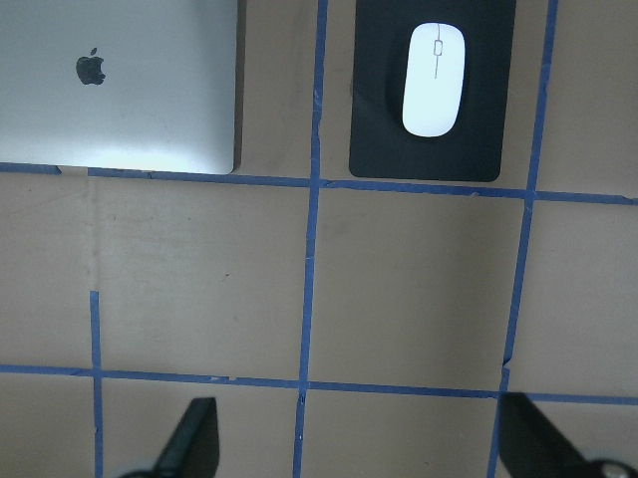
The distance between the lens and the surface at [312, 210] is 51.8cm.
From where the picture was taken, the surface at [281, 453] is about 57.0cm away.
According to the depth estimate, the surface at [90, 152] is 50.1cm from the camera.
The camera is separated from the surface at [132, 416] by 56.4cm.
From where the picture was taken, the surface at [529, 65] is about 48.9cm away.
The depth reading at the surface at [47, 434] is 56.9cm.
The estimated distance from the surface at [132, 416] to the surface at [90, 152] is 31.7cm.
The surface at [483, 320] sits 53.9cm from the camera.
